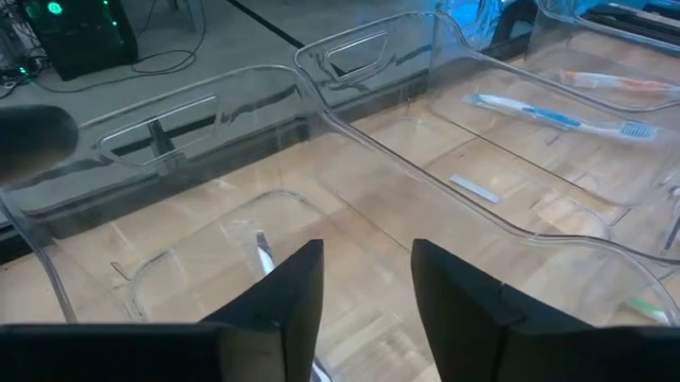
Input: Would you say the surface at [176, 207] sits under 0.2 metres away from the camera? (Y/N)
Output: N
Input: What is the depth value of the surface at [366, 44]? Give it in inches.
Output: Maybe 11.8 inches.
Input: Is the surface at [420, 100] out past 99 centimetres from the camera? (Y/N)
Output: N
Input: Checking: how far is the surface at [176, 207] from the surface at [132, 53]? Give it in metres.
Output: Roughly 2.638 metres in a straight line.
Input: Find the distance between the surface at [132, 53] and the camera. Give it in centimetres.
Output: Looks like 234.8 centimetres.
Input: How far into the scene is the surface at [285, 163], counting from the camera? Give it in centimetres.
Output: I'd say 32.3 centimetres.
